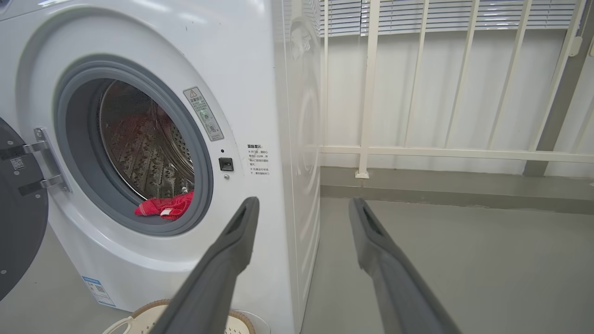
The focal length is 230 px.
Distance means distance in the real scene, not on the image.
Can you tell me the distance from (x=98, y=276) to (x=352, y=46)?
4.774 ft

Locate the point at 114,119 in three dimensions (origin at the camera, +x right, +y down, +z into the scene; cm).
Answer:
(-47.8, -17.5, 58.4)

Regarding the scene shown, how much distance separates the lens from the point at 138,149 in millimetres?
718

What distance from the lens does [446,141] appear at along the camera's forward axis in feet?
3.866

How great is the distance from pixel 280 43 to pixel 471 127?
4.309ft

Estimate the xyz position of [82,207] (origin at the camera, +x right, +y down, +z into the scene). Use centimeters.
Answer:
(-49.4, 4.8, 50.8)

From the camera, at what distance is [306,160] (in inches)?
21.07

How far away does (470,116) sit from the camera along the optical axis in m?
1.170

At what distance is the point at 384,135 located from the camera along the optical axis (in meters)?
1.359

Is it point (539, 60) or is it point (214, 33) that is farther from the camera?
point (539, 60)

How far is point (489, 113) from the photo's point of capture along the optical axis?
1.134 meters

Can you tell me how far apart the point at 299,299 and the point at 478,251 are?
2.456 ft

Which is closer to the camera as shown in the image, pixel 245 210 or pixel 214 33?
pixel 245 210

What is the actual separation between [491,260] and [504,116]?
2.500ft

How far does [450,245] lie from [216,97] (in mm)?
984

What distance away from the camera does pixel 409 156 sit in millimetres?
1384

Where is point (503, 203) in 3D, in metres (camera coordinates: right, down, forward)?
(1.015, 0.086, 1.078)

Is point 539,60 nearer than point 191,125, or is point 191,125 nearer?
point 191,125

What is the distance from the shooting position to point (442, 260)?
81.1cm

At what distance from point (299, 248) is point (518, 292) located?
2.374 ft

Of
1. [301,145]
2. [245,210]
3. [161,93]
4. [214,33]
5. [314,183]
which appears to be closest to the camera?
[245,210]

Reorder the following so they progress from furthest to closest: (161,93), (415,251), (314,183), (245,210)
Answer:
1. (415,251)
2. (314,183)
3. (161,93)
4. (245,210)

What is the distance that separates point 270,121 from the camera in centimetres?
31.2
